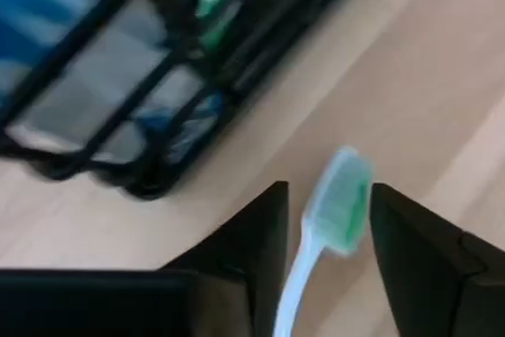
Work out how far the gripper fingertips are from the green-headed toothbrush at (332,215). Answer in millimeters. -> around 6 millimeters
